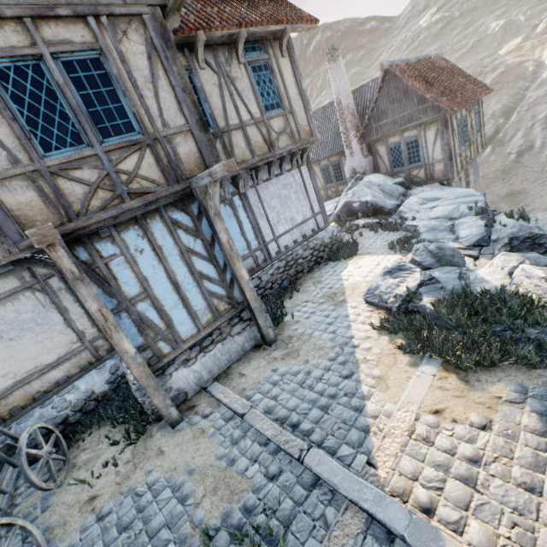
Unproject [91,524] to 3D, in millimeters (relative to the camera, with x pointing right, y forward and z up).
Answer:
(-2778, 4184, -3837)

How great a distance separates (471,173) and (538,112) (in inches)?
389

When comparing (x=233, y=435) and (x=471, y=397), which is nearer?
(x=471, y=397)

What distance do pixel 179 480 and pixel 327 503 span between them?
7.91 feet

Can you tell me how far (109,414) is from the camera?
20.6 ft

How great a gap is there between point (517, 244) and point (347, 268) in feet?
13.9

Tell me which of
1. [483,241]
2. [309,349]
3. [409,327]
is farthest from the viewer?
[483,241]

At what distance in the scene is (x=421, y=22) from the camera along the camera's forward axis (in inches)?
2904

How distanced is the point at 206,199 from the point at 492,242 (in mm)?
7324

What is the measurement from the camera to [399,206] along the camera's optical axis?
39.4 ft

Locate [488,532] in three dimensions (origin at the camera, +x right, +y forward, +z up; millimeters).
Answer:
(2072, 2637, -2493)

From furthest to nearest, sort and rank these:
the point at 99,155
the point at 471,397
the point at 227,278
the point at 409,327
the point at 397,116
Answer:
the point at 397,116 > the point at 227,278 > the point at 409,327 > the point at 99,155 > the point at 471,397

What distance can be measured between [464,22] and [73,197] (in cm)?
9172

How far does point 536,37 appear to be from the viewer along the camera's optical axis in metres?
42.8

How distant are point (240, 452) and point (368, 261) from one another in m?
6.63

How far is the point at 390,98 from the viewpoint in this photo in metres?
13.6

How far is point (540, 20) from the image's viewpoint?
45281 millimetres

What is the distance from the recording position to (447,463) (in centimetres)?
324

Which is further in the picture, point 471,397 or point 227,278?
point 227,278

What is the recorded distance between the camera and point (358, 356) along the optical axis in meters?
5.29

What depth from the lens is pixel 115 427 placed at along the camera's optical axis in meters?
5.99

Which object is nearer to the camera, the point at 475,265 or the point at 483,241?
the point at 475,265

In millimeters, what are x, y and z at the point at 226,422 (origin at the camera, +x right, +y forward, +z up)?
(-853, 5008, -2731)
